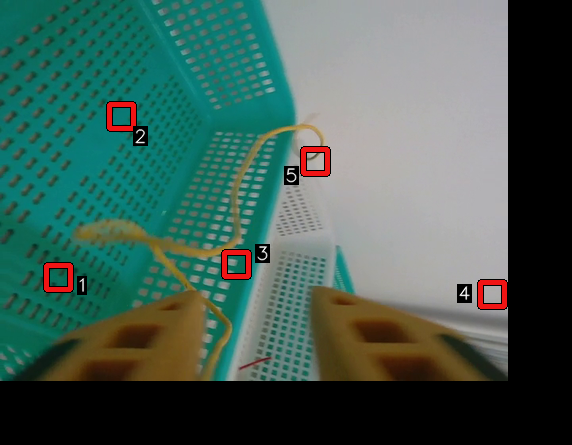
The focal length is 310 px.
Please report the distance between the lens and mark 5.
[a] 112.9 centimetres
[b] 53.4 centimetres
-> b
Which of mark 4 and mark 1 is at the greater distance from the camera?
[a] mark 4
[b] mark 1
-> a
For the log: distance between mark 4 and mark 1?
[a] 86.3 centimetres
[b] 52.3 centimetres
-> a
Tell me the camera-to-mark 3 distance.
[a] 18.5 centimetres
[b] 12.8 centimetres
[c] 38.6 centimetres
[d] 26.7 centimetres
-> d
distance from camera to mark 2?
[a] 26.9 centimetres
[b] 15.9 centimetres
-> a
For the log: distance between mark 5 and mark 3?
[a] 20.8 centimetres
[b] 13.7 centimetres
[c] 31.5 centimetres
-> c
